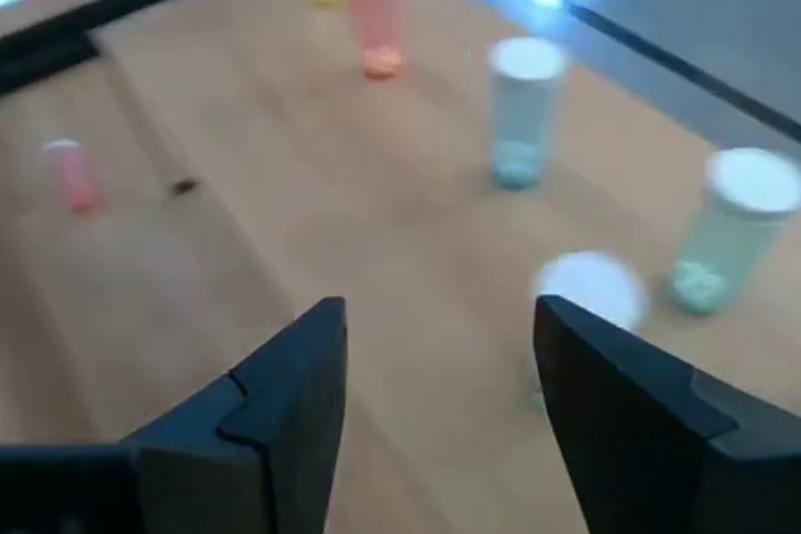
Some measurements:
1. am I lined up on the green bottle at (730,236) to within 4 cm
no
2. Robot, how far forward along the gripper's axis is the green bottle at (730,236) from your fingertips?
Close to 0.070 m.
